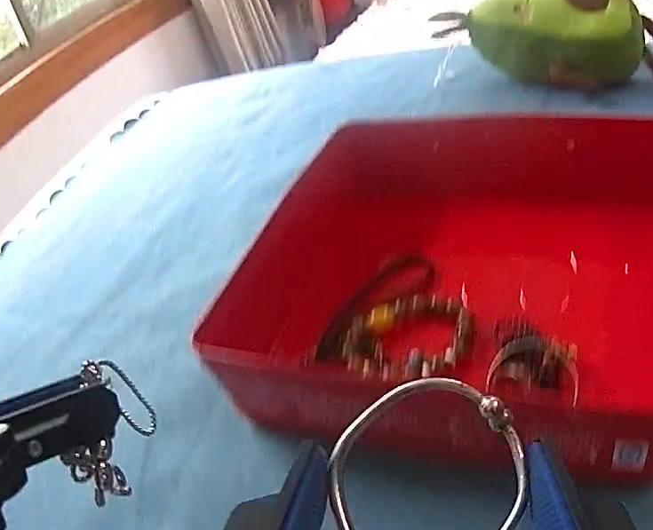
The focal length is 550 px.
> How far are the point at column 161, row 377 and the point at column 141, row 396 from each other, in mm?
20 millimetres.
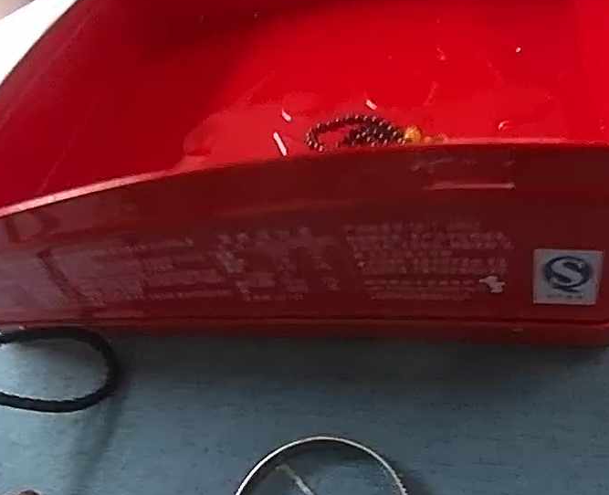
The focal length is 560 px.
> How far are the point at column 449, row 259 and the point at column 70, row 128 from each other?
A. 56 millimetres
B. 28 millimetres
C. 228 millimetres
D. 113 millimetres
C. 228 millimetres
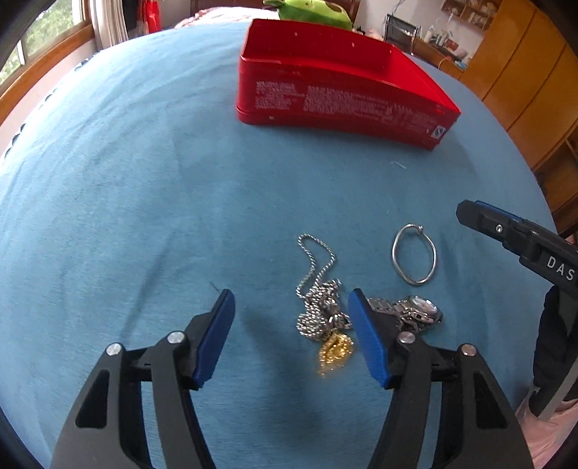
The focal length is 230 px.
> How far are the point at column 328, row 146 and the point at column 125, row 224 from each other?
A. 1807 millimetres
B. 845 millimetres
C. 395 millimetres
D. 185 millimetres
D. 185 millimetres
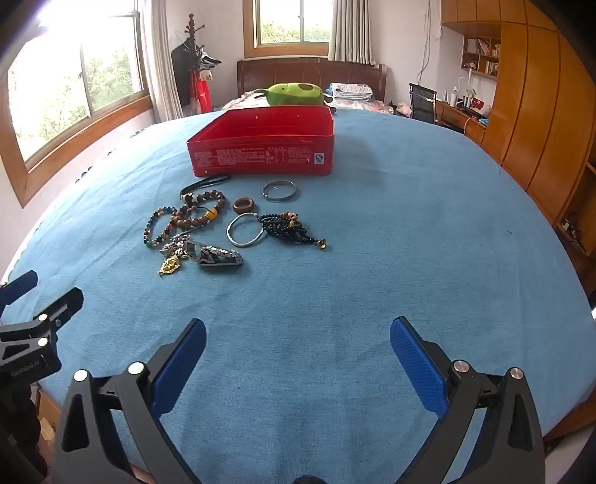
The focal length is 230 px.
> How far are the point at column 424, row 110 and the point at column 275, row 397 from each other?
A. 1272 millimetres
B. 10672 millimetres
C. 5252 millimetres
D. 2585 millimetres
D. 2585 millimetres
